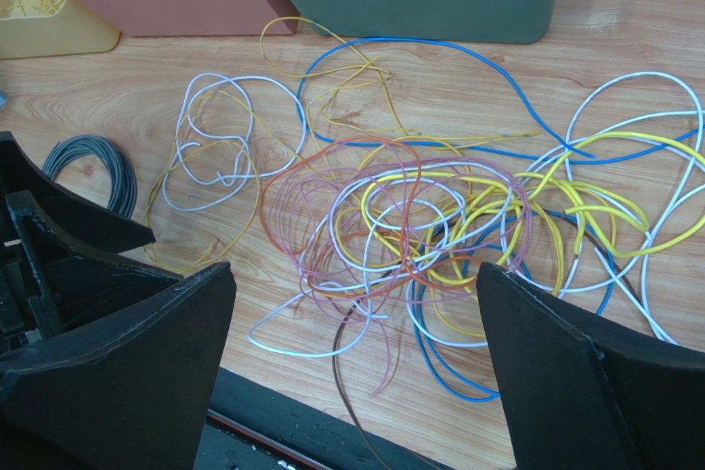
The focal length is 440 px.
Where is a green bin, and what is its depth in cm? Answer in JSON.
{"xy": [471, 11], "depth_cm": 26.9}
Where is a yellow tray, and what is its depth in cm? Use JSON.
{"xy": [11, 20], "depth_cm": 39.7}
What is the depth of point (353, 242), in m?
0.305
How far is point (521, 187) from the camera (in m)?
0.261
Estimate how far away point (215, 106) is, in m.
0.371
